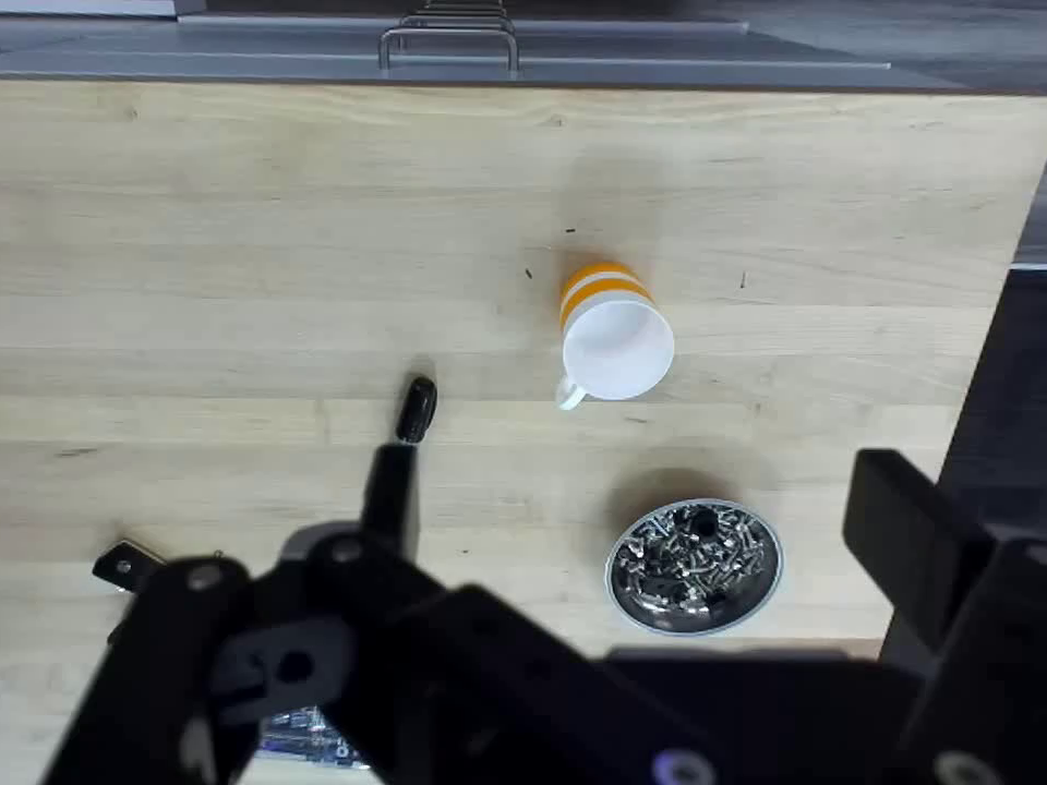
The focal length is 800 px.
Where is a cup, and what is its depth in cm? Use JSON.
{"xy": [618, 339], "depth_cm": 52.7}
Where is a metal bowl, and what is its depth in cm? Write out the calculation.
Pixel: (696, 559)
Edges: (609, 593), (779, 542)
Apparent span = √((779 - 609)² + (593 - 542)²) = 177 px
True span ≈ 14.8 cm
Depth = focal length × true span / apparent span = 800 × 14.8 / 177 = 66.9 cm
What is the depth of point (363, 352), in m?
0.617
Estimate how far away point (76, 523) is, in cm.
69.6
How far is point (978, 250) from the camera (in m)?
0.578
